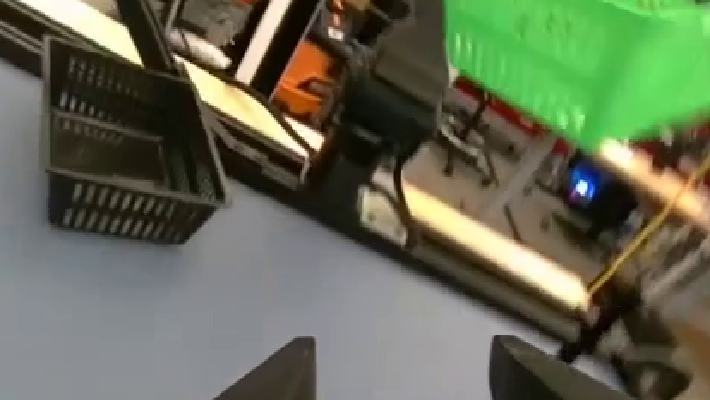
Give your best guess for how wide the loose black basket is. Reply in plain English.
Approximately 11.7 centimetres.
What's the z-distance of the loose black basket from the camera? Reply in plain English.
Depth: 42.9 centimetres.
